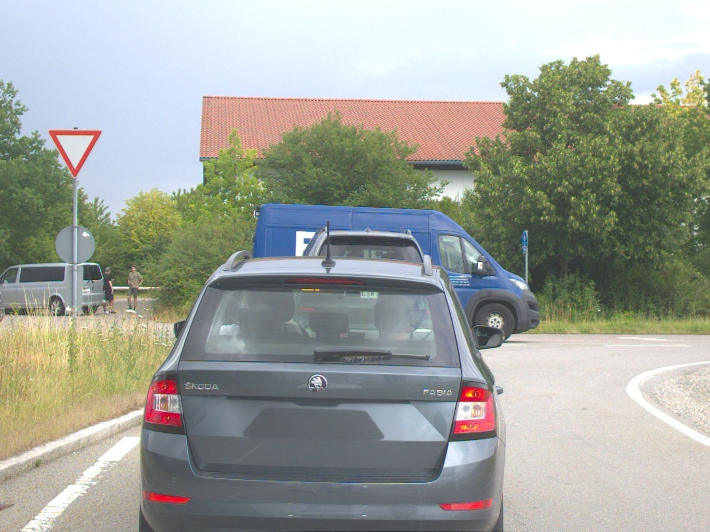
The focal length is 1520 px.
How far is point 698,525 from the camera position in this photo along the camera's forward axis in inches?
342

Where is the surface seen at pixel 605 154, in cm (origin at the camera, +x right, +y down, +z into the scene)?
(746, -331, 4516)

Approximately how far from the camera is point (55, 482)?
954 centimetres

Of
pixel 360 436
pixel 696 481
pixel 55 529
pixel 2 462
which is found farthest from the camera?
pixel 696 481

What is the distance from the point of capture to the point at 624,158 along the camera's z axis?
44814 mm

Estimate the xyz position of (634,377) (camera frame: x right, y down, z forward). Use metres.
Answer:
(3.55, 1.41, 19.26)

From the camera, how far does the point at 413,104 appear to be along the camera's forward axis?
74498 mm

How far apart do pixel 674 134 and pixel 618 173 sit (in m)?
2.64

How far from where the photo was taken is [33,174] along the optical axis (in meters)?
59.6

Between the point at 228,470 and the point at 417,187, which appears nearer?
the point at 228,470

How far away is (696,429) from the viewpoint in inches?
542

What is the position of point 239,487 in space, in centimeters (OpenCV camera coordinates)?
(-46, 88, 607)

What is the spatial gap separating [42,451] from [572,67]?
39.1 metres

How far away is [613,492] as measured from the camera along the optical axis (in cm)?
985

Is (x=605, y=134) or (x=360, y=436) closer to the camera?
(x=360, y=436)

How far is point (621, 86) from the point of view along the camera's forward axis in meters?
47.6

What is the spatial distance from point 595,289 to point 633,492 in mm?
37070

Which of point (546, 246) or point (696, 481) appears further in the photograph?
point (546, 246)

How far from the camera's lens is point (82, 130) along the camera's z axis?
2311 centimetres

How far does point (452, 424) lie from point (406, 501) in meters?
0.36

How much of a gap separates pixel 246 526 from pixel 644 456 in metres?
6.42

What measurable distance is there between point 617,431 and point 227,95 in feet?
205

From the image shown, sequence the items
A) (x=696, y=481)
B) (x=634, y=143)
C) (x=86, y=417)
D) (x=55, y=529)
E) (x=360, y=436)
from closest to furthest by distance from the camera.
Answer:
(x=360, y=436), (x=55, y=529), (x=696, y=481), (x=86, y=417), (x=634, y=143)
